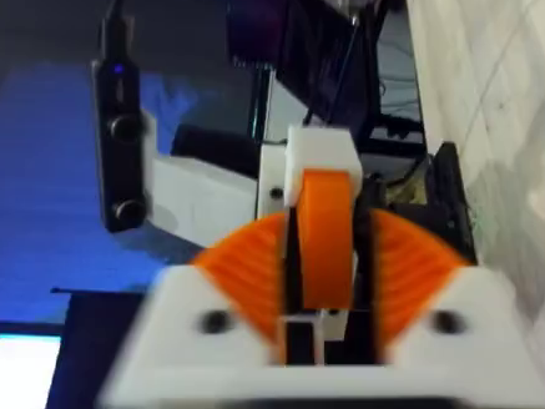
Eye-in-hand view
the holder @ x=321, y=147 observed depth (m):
0.226
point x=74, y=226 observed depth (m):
2.450
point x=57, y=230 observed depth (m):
2.438
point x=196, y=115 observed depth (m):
2.586
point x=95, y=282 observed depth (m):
2.373
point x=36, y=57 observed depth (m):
2.724
